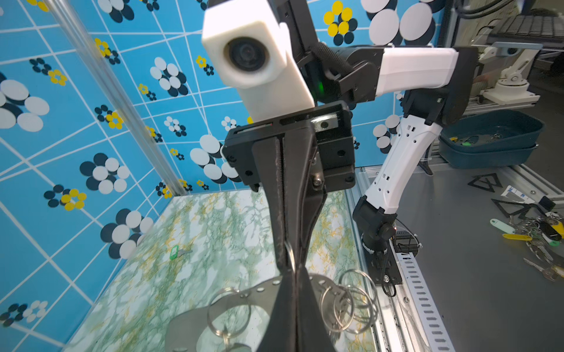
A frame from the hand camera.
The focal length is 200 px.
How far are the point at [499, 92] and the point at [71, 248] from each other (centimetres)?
167.5 cm
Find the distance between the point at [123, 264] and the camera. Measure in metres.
0.641 m
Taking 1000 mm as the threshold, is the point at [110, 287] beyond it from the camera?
no
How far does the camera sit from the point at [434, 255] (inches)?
19.0 in
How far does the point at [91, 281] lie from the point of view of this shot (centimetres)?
55.4 cm
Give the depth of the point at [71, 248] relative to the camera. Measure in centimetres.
51.8 cm
